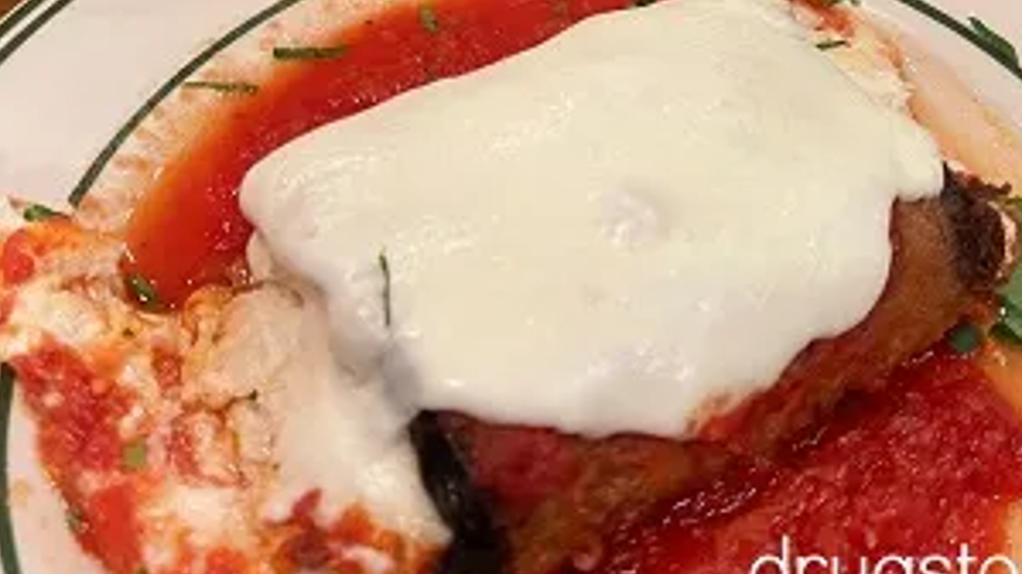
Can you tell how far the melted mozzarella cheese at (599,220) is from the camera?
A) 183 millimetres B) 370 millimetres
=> B) 370 millimetres
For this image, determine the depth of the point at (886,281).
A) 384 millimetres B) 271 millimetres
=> A) 384 millimetres
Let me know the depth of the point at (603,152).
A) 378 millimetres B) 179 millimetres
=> A) 378 millimetres
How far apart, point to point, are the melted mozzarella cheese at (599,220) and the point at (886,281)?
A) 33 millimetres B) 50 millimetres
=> B) 50 millimetres
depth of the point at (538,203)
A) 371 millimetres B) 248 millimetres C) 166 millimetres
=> A) 371 millimetres
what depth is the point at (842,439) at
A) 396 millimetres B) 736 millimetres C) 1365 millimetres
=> A) 396 millimetres
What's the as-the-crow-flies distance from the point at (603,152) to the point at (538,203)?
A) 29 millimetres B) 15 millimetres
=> B) 15 millimetres
